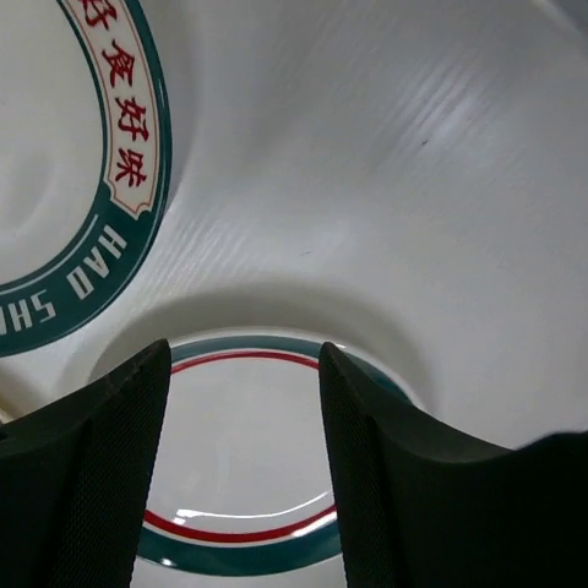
[INFO] fingertip plane to the plate at x=15, y=168: 72 millimetres
[INFO] hand lateral shift for the plate at x=15, y=168: 90 millimetres to the left
